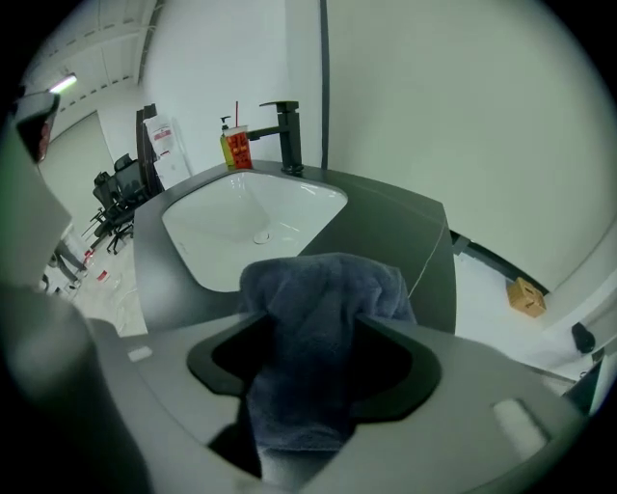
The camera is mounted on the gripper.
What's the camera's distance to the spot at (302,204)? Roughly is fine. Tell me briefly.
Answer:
34 centimeters or so.
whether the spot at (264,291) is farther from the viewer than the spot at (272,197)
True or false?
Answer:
False.
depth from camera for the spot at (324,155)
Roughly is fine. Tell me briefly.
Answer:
Approximately 65 centimeters.
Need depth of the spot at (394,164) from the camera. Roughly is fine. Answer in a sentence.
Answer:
It's about 50 centimeters away.
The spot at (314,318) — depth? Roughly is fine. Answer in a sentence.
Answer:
I'd estimate 8 centimeters.
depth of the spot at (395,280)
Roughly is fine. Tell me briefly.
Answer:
Close to 10 centimeters.
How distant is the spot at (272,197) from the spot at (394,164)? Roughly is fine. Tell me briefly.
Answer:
Approximately 50 centimeters.
